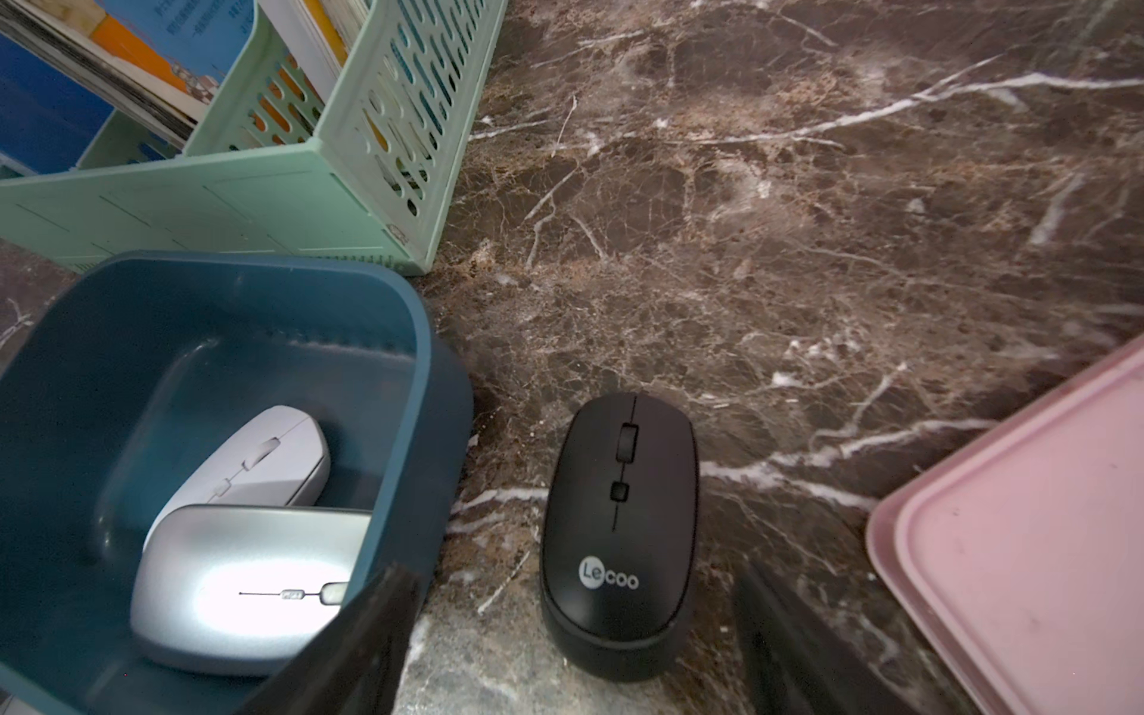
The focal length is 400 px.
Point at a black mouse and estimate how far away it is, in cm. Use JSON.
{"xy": [621, 517], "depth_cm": 14.4}
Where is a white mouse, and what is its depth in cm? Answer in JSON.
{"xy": [268, 468], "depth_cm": 19.0}
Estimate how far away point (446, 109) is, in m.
0.264
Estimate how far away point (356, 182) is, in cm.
19.0
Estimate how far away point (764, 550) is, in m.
0.156
